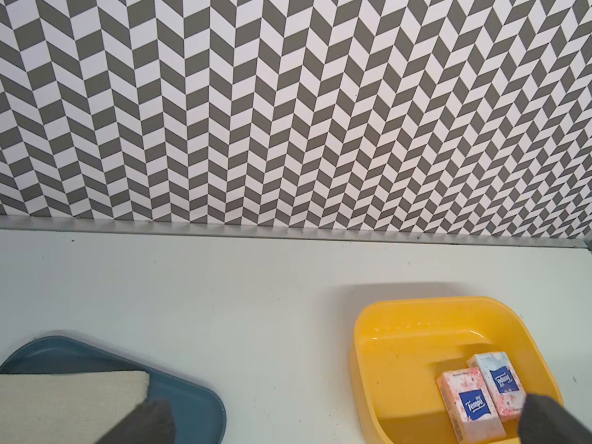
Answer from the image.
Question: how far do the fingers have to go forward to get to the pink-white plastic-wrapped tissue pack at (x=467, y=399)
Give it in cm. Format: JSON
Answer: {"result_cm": 21.7}

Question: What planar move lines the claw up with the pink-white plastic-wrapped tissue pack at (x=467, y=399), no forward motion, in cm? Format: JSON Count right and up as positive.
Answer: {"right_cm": 17.4, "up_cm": -31.4}

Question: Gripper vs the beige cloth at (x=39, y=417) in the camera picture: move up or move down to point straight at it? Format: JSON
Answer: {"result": "down"}

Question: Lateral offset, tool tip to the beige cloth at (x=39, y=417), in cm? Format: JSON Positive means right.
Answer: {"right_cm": -26.0}

